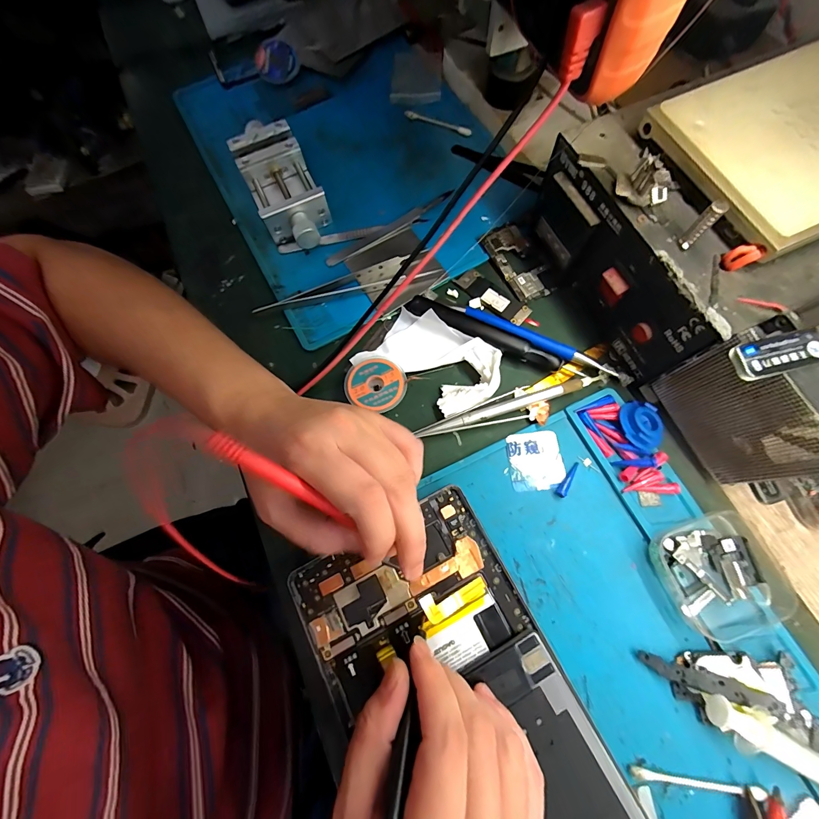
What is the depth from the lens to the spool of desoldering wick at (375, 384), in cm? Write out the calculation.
Edge pixels: (344, 384), (407, 384)
Real span across the view ≈ 4.7 cm
Span in pixels = 407 - 344 = 63 px
Focal length ≈ 360 px
Depth = focal length · real span / span in pixels = 360 · 4.7 / 63 = 26.9 cm
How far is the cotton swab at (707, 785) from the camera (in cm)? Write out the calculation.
Edge pixels: (630, 772), (767, 796)
Real span across the view ≈ 7.5 cm
Span in pixels = √((767 - 630)² + (796 - 772)²) = 139 px
Depth = focal length · real span / span in pixels = 360 · 7.5 / 139 = 19.4 cm
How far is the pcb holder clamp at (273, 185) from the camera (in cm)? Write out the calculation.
Edge pixels: (248, 122), (314, 248)
Real span across the view ≈ 12.3 cm
Span in pixels = √((314 - 248)² + (248 - 122)²) = 142 px
Depth = focal length · real span / span in pixels = 360 · 12.3 / 142 = 31.2 cm
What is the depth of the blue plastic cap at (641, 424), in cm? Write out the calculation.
Edge pixels: (644, 402), (644, 454)
Real span across the view ≈ 3.6 cm
Span in pixels = 454 - 402 = 52 px
Depth = focal length · real span / span in pixels = 360 · 3.6 / 52 = 24.9 cm
